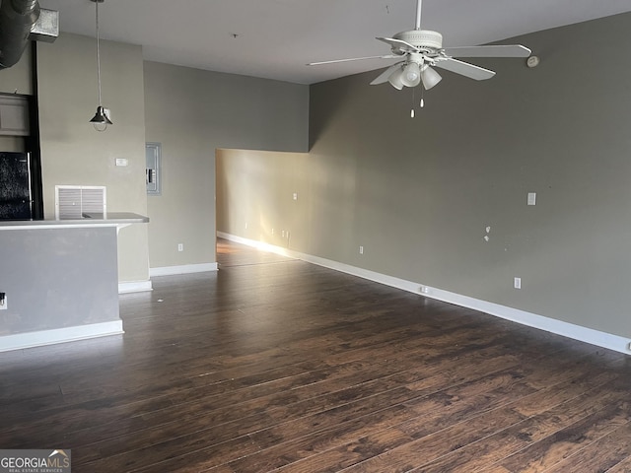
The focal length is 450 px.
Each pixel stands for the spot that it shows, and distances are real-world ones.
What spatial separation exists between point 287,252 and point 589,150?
515 centimetres

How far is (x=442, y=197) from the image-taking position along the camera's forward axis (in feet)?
17.3

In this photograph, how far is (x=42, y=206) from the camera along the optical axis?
4797mm

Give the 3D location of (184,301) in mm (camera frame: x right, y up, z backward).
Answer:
(-1472, -728, -5023)

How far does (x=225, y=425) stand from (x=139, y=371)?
3.37 ft

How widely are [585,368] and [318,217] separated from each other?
4541mm

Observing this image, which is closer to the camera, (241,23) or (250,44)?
(241,23)

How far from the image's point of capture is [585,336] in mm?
4043

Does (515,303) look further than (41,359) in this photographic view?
Yes

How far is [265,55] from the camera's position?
5418 millimetres

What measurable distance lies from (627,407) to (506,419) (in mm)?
864

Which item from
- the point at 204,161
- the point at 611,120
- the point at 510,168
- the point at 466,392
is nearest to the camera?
the point at 466,392

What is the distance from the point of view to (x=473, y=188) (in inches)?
194

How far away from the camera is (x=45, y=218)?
4.80 m

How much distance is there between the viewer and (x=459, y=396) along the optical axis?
2.94 meters

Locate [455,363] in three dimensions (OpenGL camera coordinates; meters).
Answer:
(1.09, -0.99, -3.48)

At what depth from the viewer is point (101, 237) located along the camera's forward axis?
12.6 ft

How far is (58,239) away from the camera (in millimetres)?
3643

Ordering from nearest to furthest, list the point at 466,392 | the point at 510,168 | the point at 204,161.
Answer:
1. the point at 466,392
2. the point at 510,168
3. the point at 204,161

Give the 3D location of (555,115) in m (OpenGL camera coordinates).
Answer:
(2.24, 1.13, -4.16)

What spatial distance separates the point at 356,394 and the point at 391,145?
3.80 metres

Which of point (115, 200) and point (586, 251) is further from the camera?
point (115, 200)

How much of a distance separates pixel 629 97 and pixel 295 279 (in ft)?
13.9
